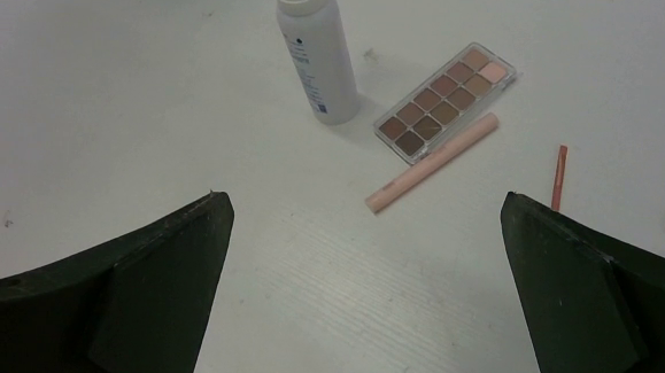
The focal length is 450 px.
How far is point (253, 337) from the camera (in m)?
0.320
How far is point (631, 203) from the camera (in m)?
0.334
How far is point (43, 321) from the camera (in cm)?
6.4
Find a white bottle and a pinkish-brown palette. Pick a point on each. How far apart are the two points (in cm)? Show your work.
White bottle: at (310, 21), depth ~ 29.7 cm
Pinkish-brown palette: at (445, 103), depth ~ 39.4 cm
Gap across the image ~ 11.5 cm
Depth gap = 39.4 - 29.7 = 9.7 cm
Total distance = sqrt(gap across the image**2 + depth gap**2) = sqrt(11.5**2 + 9.7**2) = 15.0 cm
